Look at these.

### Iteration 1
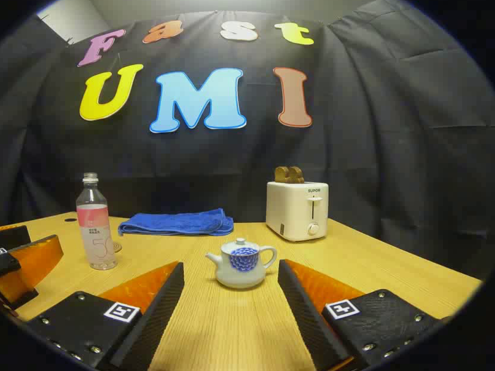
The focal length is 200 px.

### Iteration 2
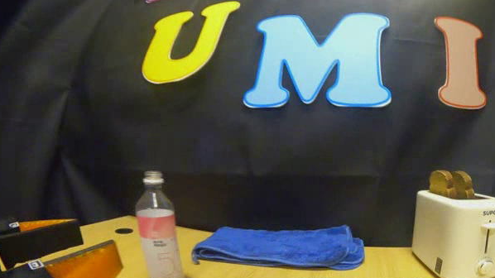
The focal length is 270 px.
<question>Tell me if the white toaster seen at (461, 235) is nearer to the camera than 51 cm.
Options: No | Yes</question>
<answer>Yes</answer>
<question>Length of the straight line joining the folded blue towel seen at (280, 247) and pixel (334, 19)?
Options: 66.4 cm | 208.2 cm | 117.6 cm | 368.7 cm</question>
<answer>66.4 cm</answer>
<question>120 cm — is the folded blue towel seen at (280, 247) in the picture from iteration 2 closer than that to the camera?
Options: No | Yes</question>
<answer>Yes</answer>
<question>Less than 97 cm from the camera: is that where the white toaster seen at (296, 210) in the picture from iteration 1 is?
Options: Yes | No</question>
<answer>Yes</answer>
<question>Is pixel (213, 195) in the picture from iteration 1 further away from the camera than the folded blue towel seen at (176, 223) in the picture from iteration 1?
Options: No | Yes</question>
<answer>Yes</answer>
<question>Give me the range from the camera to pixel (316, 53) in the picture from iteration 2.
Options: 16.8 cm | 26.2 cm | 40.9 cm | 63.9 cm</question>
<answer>63.9 cm</answer>
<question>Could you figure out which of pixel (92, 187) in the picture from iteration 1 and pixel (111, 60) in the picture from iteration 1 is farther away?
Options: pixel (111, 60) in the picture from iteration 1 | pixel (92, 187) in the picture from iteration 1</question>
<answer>pixel (111, 60) in the picture from iteration 1</answer>
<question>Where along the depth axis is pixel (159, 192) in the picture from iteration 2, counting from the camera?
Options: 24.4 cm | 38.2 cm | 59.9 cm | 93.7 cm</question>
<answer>38.2 cm</answer>
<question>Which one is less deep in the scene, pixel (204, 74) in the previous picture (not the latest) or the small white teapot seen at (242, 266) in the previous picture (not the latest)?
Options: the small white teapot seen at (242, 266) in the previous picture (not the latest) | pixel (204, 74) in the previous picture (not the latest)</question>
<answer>the small white teapot seen at (242, 266) in the previous picture (not the latest)</answer>
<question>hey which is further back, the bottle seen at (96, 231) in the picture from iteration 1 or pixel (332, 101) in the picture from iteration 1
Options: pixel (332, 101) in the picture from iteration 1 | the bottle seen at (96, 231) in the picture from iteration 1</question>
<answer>pixel (332, 101) in the picture from iteration 1</answer>
